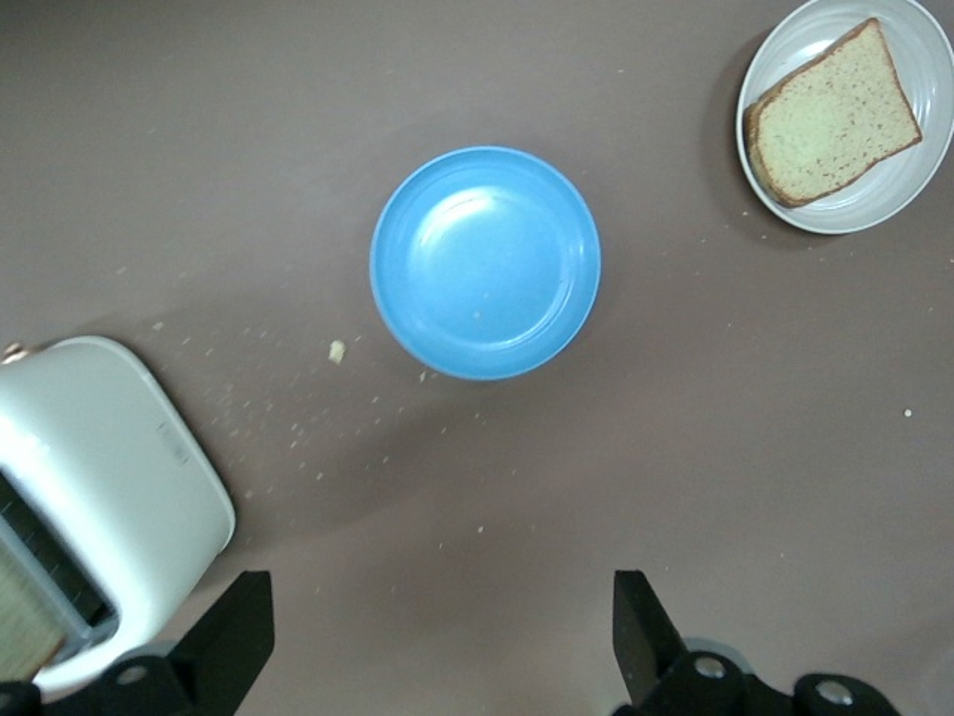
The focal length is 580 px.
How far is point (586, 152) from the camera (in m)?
0.51
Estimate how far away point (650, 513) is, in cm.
58.9
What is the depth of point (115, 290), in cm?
49.9
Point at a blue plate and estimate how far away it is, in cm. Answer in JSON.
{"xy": [485, 246], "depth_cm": 50.8}
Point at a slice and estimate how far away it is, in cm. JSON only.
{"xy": [836, 115], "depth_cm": 49.2}
